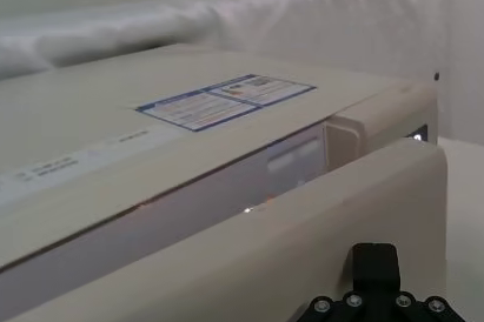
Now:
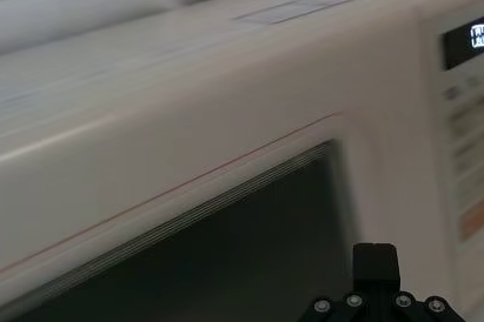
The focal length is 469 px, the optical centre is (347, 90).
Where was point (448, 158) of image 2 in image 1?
hidden
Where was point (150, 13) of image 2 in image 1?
[13, 74]
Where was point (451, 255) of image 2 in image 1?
out of view
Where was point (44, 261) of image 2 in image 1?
out of view
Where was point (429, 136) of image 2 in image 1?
hidden
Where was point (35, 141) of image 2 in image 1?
out of view
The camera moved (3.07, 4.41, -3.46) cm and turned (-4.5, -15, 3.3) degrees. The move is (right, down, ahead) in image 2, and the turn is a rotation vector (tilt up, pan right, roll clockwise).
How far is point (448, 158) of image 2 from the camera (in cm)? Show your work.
Same point in image 1: hidden, so can't triangulate
Estimated depth ≈ 30.5 cm
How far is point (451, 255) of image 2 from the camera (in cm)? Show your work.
Same point in image 1: out of view, so can't triangulate
Estimated depth ≈ 32.6 cm
